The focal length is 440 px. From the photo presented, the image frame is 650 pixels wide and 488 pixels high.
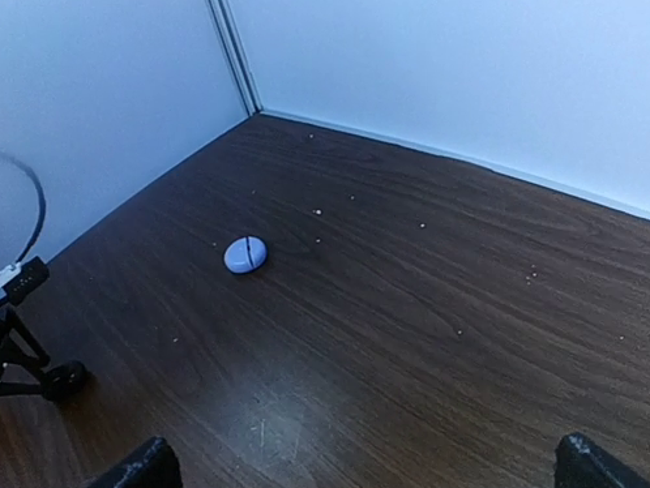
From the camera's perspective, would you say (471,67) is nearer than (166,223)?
Yes

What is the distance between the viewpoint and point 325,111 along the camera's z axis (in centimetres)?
75.3

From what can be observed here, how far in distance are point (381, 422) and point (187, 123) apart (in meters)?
0.705

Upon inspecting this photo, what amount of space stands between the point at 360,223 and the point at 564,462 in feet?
1.478

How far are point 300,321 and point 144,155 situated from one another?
0.538 meters

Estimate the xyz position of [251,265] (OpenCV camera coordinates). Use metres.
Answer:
(-0.084, 0.025, 0.502)

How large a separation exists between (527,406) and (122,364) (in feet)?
1.352

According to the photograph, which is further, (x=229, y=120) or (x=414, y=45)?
(x=229, y=120)

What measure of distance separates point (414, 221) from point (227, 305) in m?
0.233

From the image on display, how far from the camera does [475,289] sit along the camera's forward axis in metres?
0.410

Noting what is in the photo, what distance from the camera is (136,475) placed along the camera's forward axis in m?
0.078

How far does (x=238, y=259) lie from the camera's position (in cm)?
50.8

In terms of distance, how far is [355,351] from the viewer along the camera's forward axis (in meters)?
0.395

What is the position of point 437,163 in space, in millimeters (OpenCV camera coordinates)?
(153, -109, 582)

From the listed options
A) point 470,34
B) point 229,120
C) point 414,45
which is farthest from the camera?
point 229,120

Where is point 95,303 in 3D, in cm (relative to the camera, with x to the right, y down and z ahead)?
(-31.0, 8.1, 54.2)

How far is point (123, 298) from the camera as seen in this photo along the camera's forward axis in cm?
53.5

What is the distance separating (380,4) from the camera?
534 mm

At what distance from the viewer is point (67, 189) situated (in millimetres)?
700

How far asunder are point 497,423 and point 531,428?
2.7cm

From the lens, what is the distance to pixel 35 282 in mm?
390

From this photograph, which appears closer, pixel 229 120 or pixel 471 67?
pixel 471 67

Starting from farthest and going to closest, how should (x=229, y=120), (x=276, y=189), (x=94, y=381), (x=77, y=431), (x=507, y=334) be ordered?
(x=229, y=120) → (x=276, y=189) → (x=94, y=381) → (x=77, y=431) → (x=507, y=334)
